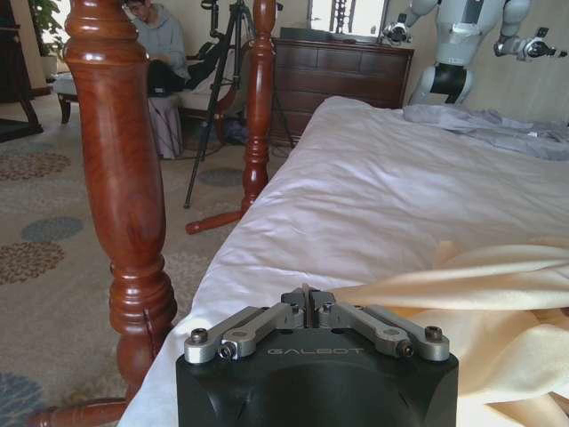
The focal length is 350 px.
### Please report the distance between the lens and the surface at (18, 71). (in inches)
roughly 111.0in

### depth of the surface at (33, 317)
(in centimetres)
roughly 112.8cm

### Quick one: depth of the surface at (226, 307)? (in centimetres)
roughly 32.8cm

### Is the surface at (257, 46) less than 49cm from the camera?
no

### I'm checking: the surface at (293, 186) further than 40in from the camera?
no

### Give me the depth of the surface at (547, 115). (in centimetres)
roughly 321.9cm

